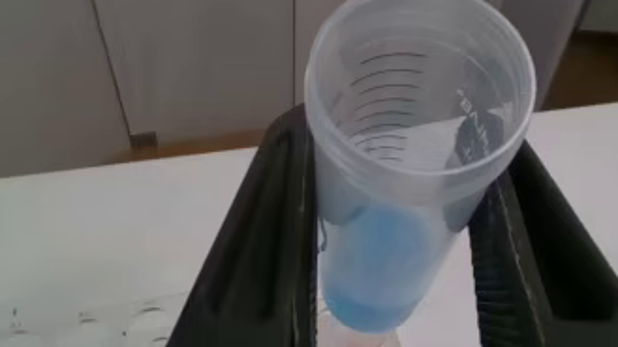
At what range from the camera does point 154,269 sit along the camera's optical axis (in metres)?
0.447

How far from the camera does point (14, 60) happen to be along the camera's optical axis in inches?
45.98

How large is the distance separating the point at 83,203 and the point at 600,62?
63.09 inches

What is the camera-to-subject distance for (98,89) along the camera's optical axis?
130.9cm

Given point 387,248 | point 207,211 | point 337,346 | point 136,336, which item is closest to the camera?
point 387,248

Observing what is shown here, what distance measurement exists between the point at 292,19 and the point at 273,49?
0.085m

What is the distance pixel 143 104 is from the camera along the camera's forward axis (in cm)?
138.2

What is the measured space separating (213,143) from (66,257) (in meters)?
1.053

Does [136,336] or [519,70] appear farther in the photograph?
[136,336]

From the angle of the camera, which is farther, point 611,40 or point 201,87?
point 611,40

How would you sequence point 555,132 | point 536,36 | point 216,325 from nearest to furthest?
point 216,325 < point 555,132 < point 536,36

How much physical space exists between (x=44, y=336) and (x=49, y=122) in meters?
1.006

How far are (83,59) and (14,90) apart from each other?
5.79 inches

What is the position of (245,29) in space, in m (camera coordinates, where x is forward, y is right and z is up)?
(1.268, -0.132, 0.304)

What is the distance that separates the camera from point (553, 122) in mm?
552

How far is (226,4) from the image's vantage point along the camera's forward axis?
121.6cm

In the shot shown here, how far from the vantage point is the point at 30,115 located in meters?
1.276

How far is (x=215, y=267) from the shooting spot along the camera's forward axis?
0.086 meters

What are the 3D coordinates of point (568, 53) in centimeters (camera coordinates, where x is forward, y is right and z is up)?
(170.4, 74.6, 34.6)

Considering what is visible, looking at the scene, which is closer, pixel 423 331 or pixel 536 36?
pixel 423 331

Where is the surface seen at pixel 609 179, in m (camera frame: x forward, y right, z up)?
(0.510, 0.258, -0.005)

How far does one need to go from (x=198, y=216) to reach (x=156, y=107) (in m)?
0.977

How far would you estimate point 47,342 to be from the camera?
40.1cm
